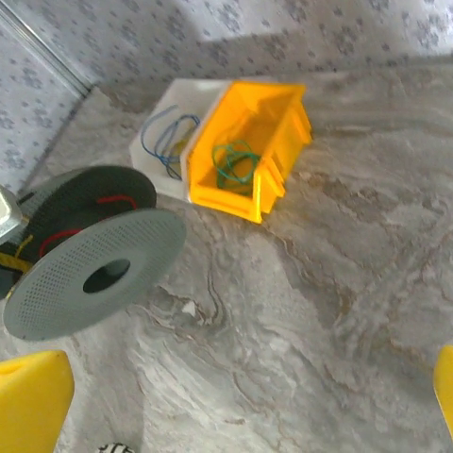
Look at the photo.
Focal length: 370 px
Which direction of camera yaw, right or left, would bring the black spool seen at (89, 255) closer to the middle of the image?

left

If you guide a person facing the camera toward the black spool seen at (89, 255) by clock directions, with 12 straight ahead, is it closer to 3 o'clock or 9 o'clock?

3 o'clock

